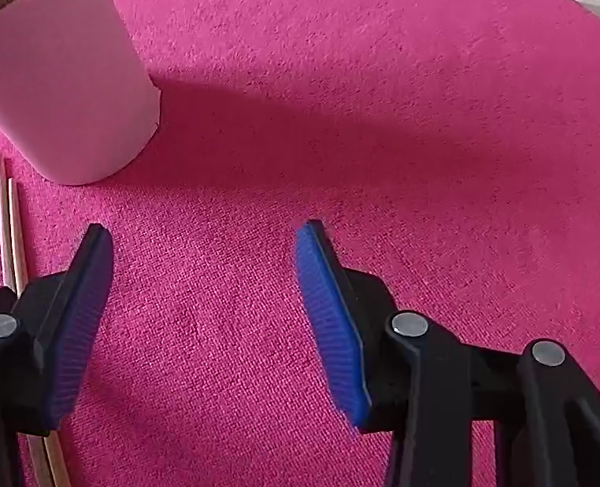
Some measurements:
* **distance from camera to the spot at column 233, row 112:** 234 mm
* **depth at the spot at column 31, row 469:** 165 mm
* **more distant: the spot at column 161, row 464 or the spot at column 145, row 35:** The spot at column 145, row 35
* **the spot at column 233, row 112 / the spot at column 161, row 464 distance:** 167 mm
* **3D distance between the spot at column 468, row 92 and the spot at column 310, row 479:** 187 mm
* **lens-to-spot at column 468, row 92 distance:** 226 mm
